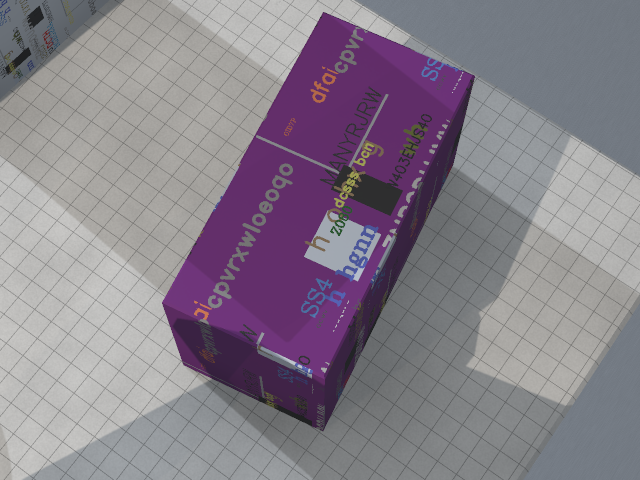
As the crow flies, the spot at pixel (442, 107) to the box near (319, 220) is 60 mm.
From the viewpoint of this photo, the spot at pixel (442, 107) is 448 mm away.
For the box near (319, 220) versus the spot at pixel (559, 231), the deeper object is the spot at pixel (559, 231).
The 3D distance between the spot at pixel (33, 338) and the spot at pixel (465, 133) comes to 192 mm.
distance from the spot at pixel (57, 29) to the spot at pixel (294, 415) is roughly 189 mm
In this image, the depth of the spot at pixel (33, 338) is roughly 498 mm.
